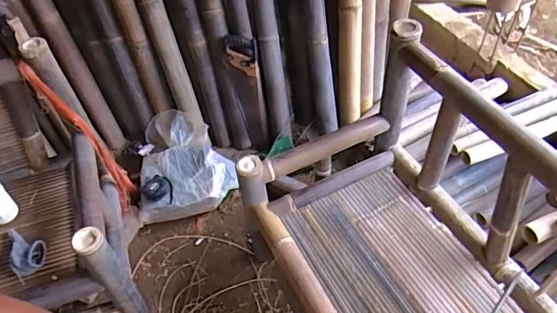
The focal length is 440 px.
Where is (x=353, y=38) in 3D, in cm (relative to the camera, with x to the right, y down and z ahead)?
(26.8, -41.9, 157.1)

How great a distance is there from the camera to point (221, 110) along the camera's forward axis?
5.409 ft

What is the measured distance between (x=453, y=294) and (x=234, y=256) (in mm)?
714

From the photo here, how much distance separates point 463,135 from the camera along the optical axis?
4.691ft

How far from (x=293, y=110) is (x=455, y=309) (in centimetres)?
101.8

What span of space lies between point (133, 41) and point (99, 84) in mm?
293

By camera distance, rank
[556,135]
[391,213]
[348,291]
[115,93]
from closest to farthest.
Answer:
[348,291], [391,213], [556,135], [115,93]

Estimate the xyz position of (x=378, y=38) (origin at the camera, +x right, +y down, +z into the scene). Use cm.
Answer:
(37.4, -44.0, 165.0)

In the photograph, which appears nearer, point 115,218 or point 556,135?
point 115,218

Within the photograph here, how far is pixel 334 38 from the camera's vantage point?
1.544 meters

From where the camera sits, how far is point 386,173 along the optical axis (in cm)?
131.3

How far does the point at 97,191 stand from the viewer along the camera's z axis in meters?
1.148

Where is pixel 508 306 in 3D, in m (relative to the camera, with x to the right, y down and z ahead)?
(0.527, 0.344, 1.008)

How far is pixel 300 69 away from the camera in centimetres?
172.0

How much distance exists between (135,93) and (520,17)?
5.389 feet

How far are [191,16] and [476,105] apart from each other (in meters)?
0.938

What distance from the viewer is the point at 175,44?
1516 mm

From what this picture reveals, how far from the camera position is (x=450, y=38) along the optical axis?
1.888m

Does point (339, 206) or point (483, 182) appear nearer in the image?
point (339, 206)

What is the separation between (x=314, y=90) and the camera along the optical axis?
5.657 ft

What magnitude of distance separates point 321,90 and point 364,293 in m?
0.840

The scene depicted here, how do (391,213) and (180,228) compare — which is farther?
(180,228)

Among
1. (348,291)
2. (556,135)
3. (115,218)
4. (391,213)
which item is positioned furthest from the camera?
(556,135)
